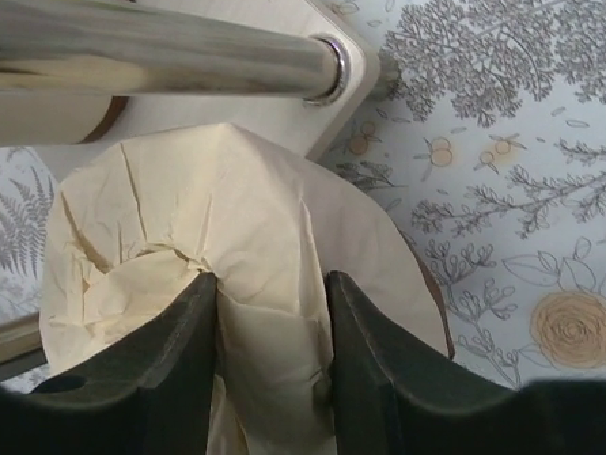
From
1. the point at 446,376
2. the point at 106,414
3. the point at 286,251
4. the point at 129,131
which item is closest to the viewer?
the point at 106,414

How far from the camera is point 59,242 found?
15.9 cm

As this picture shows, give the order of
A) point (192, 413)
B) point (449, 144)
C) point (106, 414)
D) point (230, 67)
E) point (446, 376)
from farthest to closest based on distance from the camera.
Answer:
point (449, 144) → point (230, 67) → point (192, 413) → point (446, 376) → point (106, 414)

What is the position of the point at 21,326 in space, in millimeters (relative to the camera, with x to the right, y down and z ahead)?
(-126, 44, 233)

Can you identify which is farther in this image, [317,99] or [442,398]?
[317,99]

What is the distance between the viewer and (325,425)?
134 mm

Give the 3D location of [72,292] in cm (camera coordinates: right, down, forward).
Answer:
(-6.7, 1.9, 15.3)

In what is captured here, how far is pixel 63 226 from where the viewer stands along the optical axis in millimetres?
158

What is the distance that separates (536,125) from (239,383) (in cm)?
19.0

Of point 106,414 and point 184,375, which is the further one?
point 184,375

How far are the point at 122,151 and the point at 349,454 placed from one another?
104 mm

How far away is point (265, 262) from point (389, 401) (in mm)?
65

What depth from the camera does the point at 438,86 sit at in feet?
0.885

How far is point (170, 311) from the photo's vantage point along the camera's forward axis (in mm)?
109

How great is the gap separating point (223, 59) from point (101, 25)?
47 millimetres

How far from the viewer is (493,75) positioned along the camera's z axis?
0.836ft

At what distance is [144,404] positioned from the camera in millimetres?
66

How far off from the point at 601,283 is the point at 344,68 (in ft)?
0.498

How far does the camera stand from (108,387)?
6.9 cm

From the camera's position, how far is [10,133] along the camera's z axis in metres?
0.257

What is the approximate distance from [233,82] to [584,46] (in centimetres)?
15.9

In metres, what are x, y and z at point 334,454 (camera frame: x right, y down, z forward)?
(0.008, 0.058, 0.139)

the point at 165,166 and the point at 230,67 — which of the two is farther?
the point at 230,67
